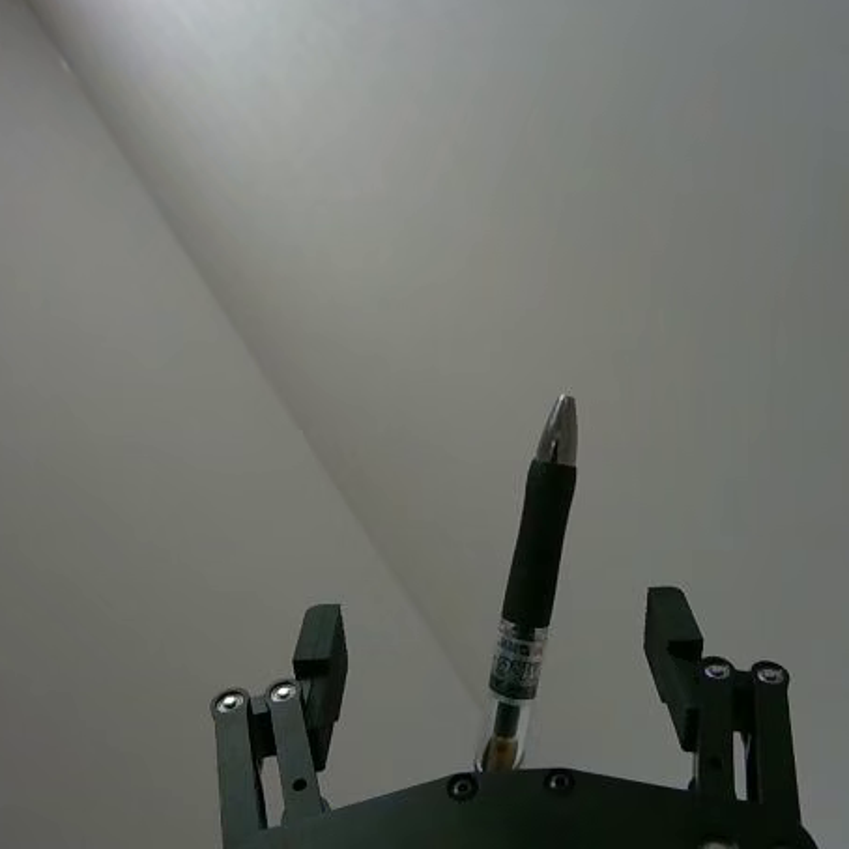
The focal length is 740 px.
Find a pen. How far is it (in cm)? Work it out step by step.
Pixel: (530, 591)
Edge pixels: (509, 580), (555, 588)
Size in pixels = √((555 - 509)² + (588 - 580)²) = 47 px
Actual size ≈ 1.1 cm
Depth = focal length · actual size / size in pixels = 740 · 1.1 / 47 = 17.3 cm
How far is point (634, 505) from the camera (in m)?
0.430
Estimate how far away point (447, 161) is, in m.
0.426
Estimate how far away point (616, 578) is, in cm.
47.8
